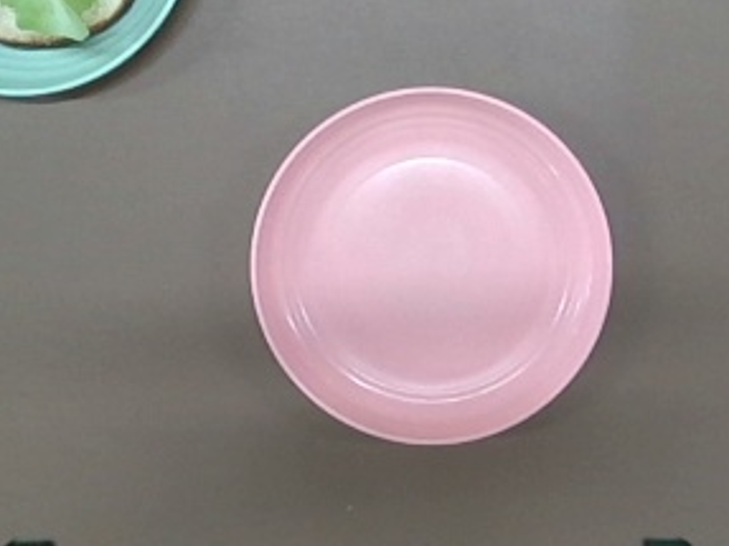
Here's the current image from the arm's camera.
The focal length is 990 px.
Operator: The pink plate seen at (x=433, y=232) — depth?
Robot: 0.560 m.
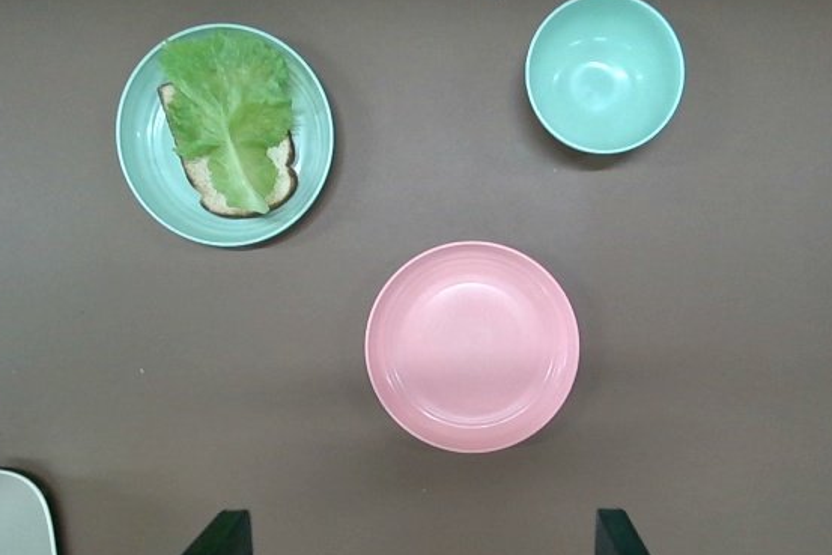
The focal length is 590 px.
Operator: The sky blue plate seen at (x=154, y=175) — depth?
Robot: 0.540 m.
